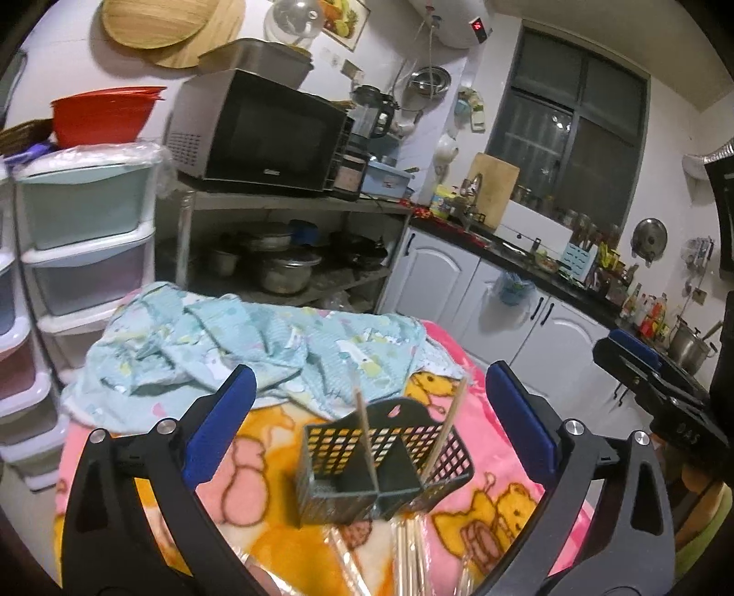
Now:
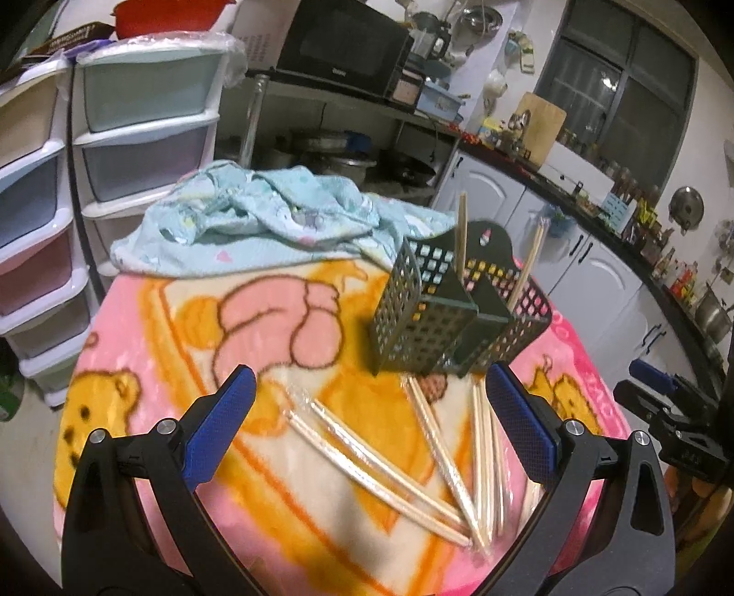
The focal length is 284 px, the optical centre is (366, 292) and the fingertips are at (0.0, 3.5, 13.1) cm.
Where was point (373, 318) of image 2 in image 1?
[295, 475]
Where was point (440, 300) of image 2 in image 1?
[336, 495]
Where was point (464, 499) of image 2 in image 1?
out of view
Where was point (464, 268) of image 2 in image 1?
[371, 445]
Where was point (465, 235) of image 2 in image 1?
[366, 422]
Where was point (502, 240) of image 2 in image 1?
[414, 409]
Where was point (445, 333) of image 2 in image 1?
[356, 503]
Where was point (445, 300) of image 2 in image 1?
[342, 494]
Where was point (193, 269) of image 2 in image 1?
[133, 425]
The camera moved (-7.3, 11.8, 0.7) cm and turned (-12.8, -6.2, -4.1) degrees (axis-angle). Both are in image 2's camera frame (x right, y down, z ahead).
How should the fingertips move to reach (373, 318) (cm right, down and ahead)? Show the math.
In image 1: (295, 475)
Lens distortion: too large to triangulate
Depth by eye ≈ 32.4 cm
Right of the camera = (x - centre x) · depth / focal length = (373 - 366) · 32.4 / 284 = 0.8 cm
Down from the camera = (y - centre y) · depth / focal length = (318 - 292) · 32.4 / 284 = 3.0 cm
Offset = (right, down, depth) - fingertips = (0.8, 3.0, 32.4) - (0.0, 3.5, 13.1) = (0.8, -0.5, 19.3) cm
Would closing now pinch that exact spot? no
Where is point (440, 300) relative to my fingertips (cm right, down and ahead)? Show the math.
In image 1: (336, 495)
Lens distortion: too large to triangulate
Depth by eye ≈ 22.6 cm
Right of the camera = (x - centre x) · depth / focal length = (440 - 366) · 22.6 / 284 = 5.9 cm
Down from the camera = (y - centre y) · depth / focal length = (300 - 292) · 22.6 / 284 = 0.6 cm
Offset = (right, down, depth) - fingertips = (5.9, 0.6, 22.6) - (0.0, 3.5, 13.1) = (5.9, -2.9, 9.5) cm
Would closing now pinch that exact spot? no
